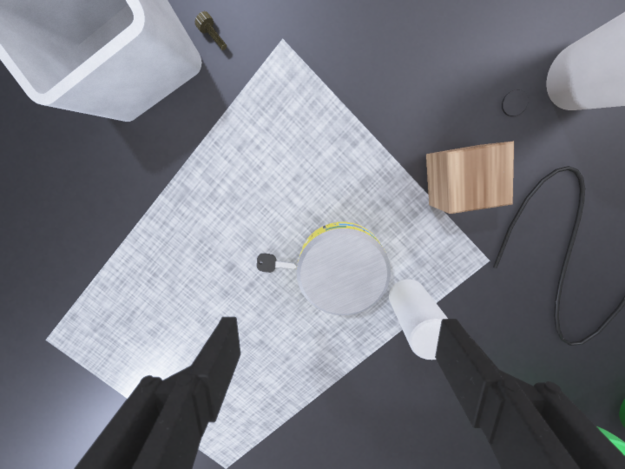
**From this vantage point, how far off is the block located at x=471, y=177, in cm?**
20cm

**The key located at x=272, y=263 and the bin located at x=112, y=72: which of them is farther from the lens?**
the key

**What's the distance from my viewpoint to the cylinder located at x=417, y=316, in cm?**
21cm

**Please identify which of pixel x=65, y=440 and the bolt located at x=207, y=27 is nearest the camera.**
the bolt located at x=207, y=27

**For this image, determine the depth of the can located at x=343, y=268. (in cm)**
24cm

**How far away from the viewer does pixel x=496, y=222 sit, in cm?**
26cm

